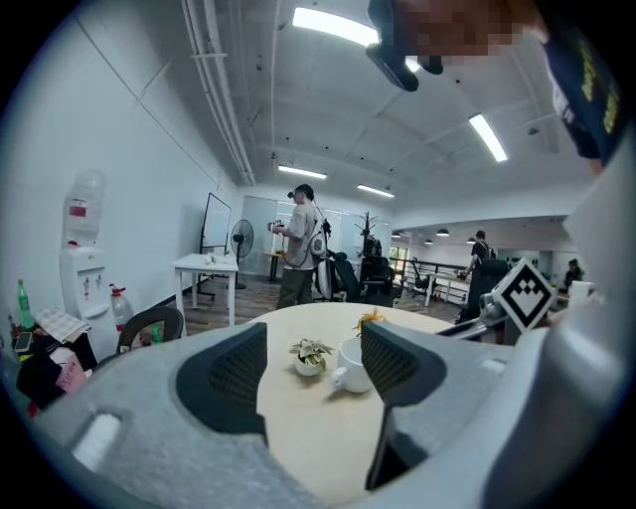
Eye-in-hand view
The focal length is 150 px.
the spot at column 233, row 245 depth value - 281.6 centimeters
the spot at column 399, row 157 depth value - 336.3 centimeters
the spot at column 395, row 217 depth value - 534.4 centimeters
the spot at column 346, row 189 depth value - 498.2 centimeters
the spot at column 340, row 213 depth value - 499.6 centimeters
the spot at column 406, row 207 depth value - 489.8 centimeters
